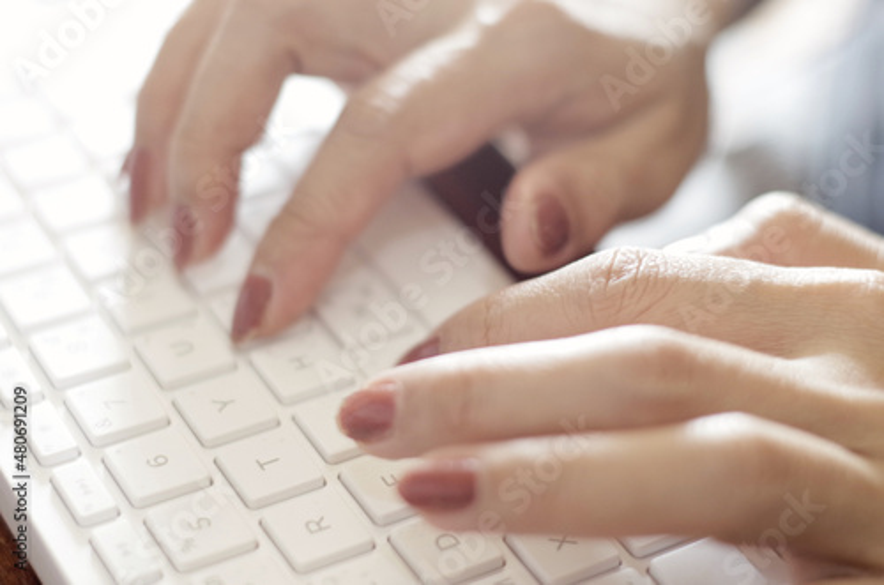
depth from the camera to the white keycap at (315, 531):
25.6 centimeters
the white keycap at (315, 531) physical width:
1.7 centimeters
